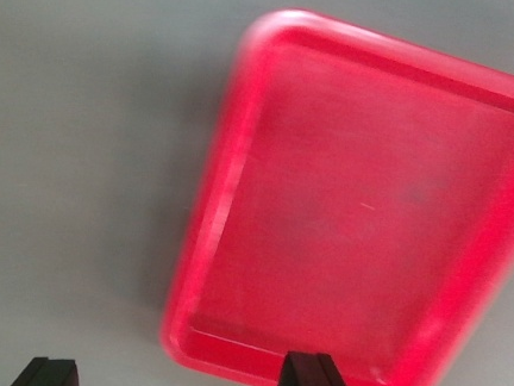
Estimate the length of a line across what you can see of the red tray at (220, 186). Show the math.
Actual size ~ 26.8 cm
Opposite edges: (204, 175), (507, 270)
Apparent size = sqrt((507 - 204)**2 + (270 - 175)**2) = 318 px
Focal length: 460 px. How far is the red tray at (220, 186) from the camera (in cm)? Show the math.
Distance from the camera = focal length * actual size / apparent size = 460 * 26.8 / 318 = 38.8 cm
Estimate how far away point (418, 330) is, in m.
0.443
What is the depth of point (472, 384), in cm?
46.6
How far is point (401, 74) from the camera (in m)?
0.354
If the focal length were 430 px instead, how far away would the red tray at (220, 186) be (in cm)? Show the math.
Distance from the camera = focal length * actual size / apparent size = 430 * 26.8 / 318 = 36.2 cm
